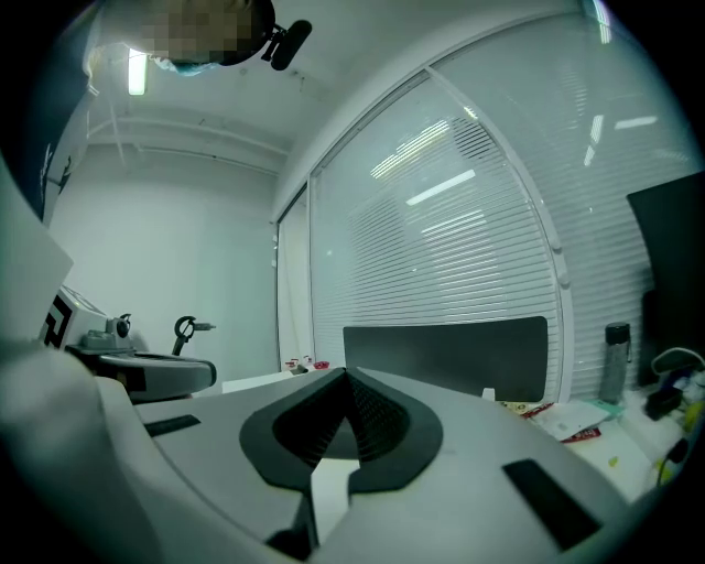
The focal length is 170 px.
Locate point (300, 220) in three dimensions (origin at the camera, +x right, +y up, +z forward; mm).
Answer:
(-558, 753, 1821)

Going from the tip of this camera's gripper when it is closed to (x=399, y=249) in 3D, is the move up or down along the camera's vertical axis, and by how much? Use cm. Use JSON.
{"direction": "up", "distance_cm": 20.9}

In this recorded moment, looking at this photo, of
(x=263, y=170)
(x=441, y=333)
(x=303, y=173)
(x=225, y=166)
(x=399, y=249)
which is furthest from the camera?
(x=263, y=170)

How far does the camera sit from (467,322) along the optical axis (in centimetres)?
46.6

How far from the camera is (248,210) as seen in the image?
1.973 meters

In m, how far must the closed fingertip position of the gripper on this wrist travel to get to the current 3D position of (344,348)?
0.861

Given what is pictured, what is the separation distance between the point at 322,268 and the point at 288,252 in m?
1.117

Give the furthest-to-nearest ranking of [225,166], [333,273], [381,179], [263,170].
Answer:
[263,170] → [225,166] → [333,273] → [381,179]

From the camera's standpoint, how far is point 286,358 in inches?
76.23

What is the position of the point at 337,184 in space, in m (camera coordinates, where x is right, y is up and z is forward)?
(-0.076, 0.747, 1.113)

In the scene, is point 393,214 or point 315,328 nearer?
point 393,214

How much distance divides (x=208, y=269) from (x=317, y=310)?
147.9 centimetres

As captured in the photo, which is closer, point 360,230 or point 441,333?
point 441,333

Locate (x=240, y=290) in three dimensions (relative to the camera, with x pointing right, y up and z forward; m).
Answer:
(-1.271, -0.060, 1.763)

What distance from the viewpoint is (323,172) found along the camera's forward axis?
1308 millimetres

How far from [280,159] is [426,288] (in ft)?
9.820

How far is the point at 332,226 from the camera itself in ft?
3.625

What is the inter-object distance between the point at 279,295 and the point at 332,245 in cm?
129.0

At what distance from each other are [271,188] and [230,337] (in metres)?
2.215

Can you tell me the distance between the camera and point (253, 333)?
176.6 cm

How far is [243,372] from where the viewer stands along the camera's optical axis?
1580mm

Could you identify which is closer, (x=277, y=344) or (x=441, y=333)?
(x=441, y=333)

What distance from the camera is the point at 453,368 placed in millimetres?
444

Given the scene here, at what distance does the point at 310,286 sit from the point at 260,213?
5.393ft

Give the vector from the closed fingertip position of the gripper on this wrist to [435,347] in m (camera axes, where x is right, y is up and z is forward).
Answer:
(0.302, -0.157, 0.392)

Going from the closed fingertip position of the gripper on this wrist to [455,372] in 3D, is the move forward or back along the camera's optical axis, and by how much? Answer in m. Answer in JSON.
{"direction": "forward", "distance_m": 0.331}

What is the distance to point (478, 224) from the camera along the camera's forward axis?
452 millimetres
